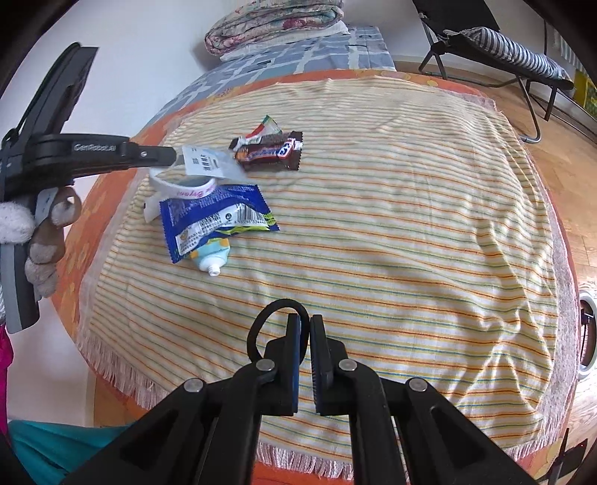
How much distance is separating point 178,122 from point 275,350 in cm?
52.7

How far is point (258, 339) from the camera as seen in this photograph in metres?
0.156

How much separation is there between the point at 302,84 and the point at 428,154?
26.5 centimetres

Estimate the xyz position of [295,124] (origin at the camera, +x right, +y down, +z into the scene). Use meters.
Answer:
(-0.006, -0.173, 0.258)

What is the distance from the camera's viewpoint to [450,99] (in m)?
0.231

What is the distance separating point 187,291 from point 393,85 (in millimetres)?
401

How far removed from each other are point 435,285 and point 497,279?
0.058m

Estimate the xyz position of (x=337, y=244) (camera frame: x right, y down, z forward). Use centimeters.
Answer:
(2.9, -1.1, 17.4)

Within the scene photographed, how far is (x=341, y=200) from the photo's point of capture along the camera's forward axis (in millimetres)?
191

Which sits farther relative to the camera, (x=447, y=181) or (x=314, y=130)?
(x=314, y=130)

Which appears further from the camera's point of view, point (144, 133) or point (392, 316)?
point (144, 133)

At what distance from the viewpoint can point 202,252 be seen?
178 mm

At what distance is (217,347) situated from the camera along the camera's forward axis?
0.162 m

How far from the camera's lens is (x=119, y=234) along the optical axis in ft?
0.877

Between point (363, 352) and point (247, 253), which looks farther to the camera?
point (247, 253)

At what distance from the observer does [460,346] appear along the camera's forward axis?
118mm

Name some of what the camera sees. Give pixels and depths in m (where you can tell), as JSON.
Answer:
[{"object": "bed", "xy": [410, 224], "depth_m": 0.166}, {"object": "white ring", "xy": [179, 189]}]

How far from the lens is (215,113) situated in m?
0.341
